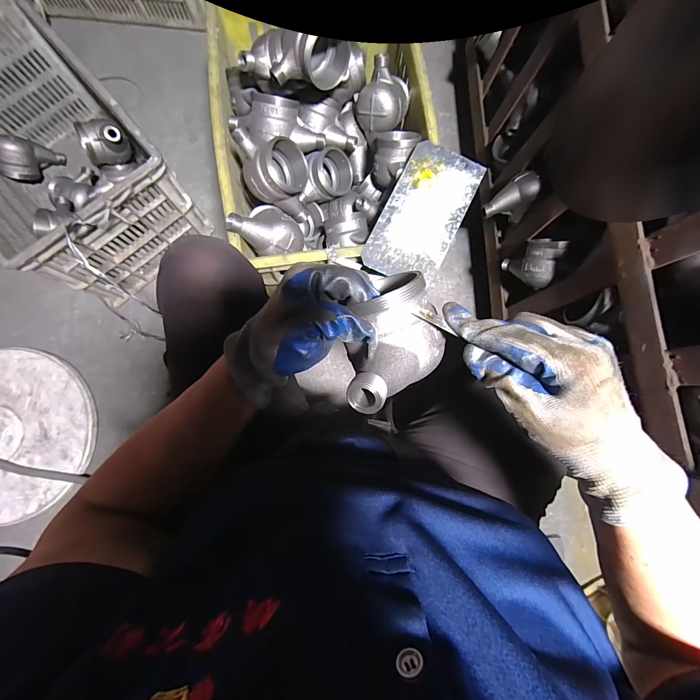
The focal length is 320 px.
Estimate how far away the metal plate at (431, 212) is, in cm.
52.2
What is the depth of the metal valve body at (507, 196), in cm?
61.3
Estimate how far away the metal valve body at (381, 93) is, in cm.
58.8
